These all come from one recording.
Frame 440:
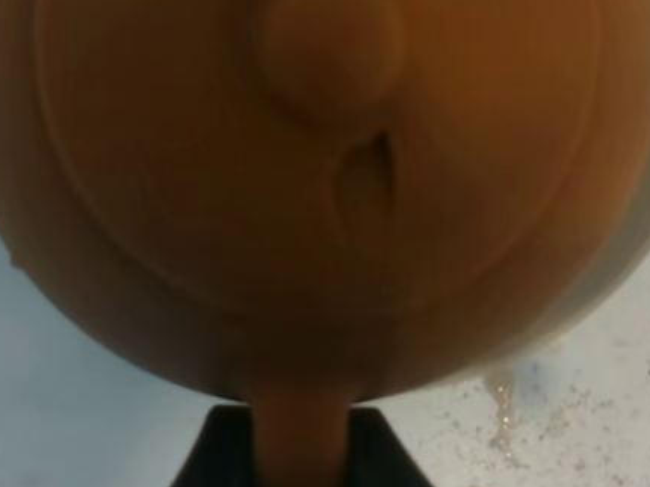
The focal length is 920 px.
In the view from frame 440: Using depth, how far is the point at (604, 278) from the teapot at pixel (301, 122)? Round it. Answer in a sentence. From the point at (604, 278) to the teapot at pixel (301, 122) it is 9cm.
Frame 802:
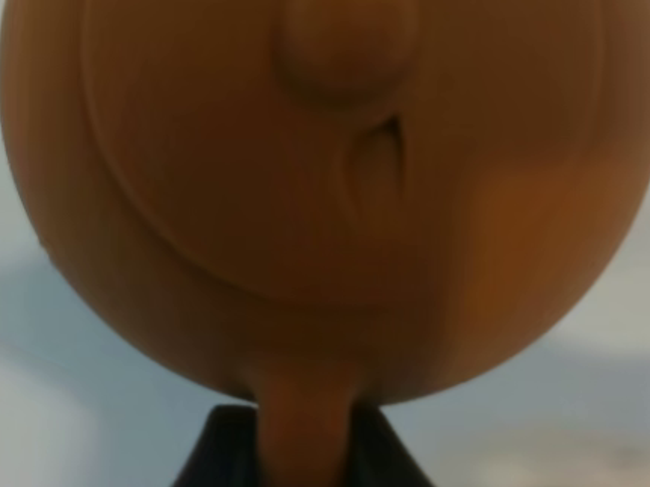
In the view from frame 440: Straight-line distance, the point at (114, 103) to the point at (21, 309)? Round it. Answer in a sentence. The direct distance between the point at (114, 103) and the point at (21, 309) works out to 8cm.
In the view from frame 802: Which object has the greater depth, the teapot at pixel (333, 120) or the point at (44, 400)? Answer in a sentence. Checking the teapot at pixel (333, 120) against the point at (44, 400), the farther from the camera turns out to be the point at (44, 400).
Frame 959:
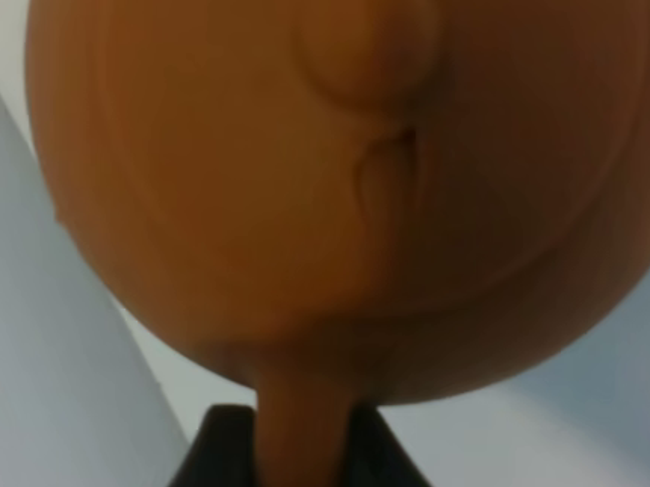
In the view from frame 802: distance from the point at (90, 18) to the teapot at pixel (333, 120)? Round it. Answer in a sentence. The Euclidean distance from the point at (90, 18) to the teapot at pixel (333, 120) measures 3cm.
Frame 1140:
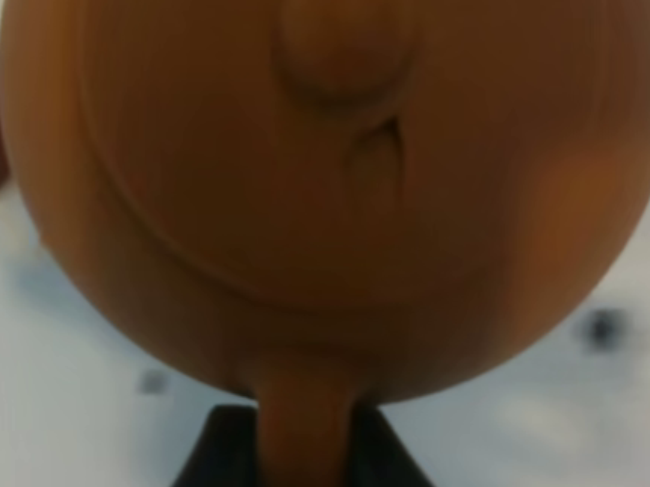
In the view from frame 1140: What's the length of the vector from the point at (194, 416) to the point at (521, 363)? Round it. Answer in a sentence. The segment joining the point at (194, 416) and the point at (521, 363) has a length of 11cm.
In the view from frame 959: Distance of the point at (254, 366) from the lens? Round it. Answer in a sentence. The point at (254, 366) sits 9cm from the camera.
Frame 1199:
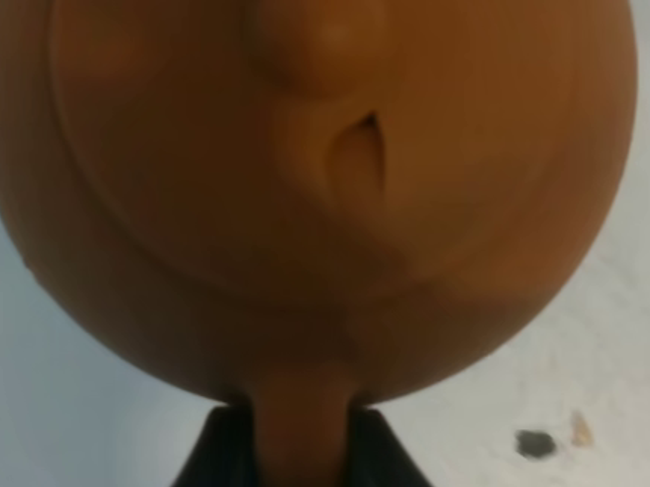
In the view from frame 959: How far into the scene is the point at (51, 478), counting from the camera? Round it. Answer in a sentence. The distance from the camera to the point at (51, 478) is 37cm.
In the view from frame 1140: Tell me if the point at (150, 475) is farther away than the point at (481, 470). yes
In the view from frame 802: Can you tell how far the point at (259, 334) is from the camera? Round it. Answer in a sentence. Relative to the camera, the point at (259, 334) sits at a depth of 10cm.
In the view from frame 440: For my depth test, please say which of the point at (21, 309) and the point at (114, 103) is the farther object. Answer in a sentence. Given the point at (21, 309) and the point at (114, 103), the farther one from the lens is the point at (21, 309).
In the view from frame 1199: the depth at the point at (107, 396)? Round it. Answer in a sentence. The z-distance from the camera to the point at (107, 396) is 23cm.
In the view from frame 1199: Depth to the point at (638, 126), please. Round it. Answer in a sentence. The depth of the point at (638, 126) is 22cm.
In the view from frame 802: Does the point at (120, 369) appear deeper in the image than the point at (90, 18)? yes
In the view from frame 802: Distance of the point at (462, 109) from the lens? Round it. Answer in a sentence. The range from the camera to the point at (462, 109) is 9cm.
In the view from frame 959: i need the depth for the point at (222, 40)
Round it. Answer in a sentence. Relative to the camera, the point at (222, 40) sits at a depth of 9cm.
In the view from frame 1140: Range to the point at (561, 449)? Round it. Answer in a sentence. Along the camera's viewing axis, the point at (561, 449) is 25cm out.
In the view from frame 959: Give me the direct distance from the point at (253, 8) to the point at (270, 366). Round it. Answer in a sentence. Measured in 3D, the distance from the point at (253, 8) to the point at (270, 366) is 4cm.
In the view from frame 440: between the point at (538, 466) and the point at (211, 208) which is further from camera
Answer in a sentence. Checking the point at (538, 466) against the point at (211, 208), the farther from the camera turns out to be the point at (538, 466).
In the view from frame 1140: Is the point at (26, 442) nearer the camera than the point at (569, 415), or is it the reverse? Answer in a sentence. Of the point at (569, 415) and the point at (26, 442), the one nearer the lens is the point at (569, 415).
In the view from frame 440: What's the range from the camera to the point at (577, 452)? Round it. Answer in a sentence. Looking through the camera, the point at (577, 452) is about 17cm away.
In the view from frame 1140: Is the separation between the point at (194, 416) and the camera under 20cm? no
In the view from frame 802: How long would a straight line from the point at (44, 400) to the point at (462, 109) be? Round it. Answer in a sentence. The 3D distance between the point at (44, 400) and the point at (462, 109) comes to 21cm.
